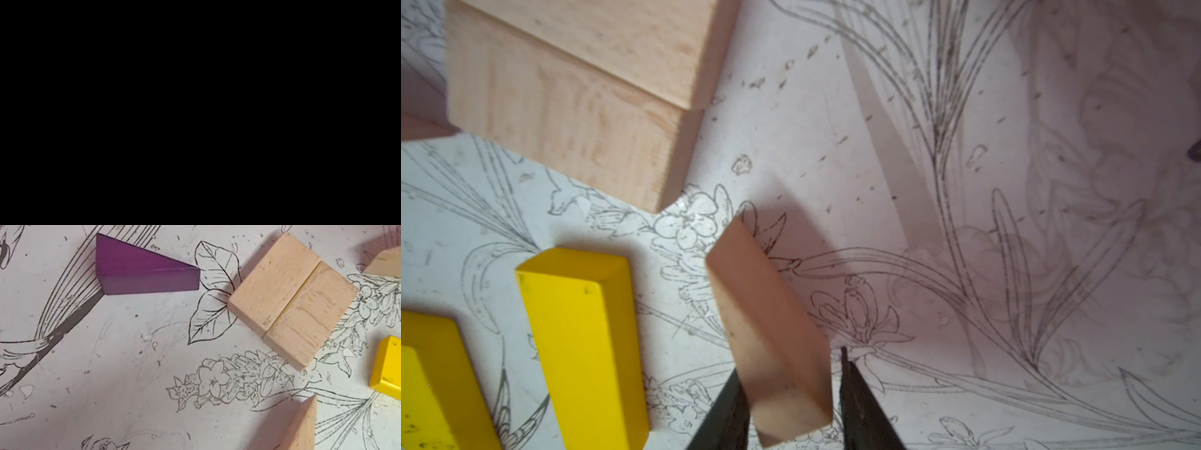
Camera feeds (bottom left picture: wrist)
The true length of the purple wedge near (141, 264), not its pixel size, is 5.4 centimeters.
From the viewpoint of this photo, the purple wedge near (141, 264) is 23.2 centimeters away.
